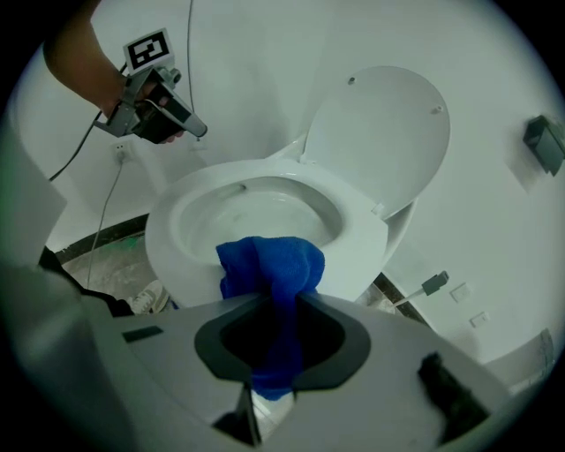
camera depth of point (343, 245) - 19.7 cm
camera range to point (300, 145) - 40.0 cm
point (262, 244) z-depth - 10.8 cm
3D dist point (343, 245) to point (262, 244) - 14.4 cm
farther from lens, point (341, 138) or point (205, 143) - point (205, 143)
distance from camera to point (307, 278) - 10.2 cm
